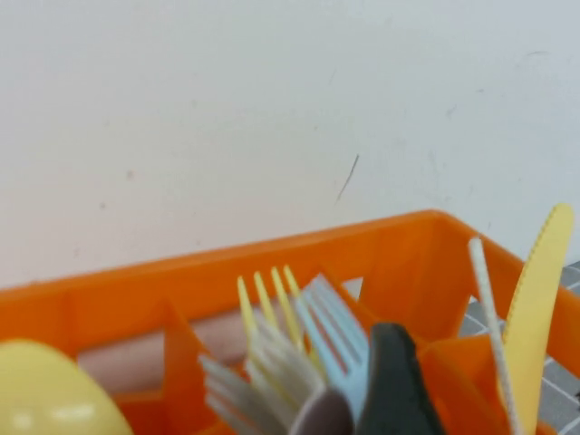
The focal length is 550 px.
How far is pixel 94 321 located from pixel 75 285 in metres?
0.016

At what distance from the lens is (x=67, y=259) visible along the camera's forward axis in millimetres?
245

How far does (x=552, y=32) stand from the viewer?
1.153 ft

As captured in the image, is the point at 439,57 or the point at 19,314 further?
the point at 439,57

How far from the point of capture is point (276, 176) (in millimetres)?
289

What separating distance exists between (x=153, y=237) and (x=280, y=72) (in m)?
0.100

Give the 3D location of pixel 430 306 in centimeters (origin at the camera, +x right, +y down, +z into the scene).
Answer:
(7.3, 4.1, 27.9)

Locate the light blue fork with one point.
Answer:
(331, 331)

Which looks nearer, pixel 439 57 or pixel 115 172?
pixel 115 172

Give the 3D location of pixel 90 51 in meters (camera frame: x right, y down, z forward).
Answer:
(-0.075, -0.066, 0.210)

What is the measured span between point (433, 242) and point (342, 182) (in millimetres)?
66

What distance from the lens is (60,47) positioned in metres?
0.203

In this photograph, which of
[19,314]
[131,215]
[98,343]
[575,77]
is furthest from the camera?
[575,77]

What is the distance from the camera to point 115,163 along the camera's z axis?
0.237m

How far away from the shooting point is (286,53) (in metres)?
0.257

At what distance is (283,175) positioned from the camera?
29.1 cm

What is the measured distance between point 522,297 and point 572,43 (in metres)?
0.247

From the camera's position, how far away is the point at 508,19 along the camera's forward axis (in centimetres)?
32.5
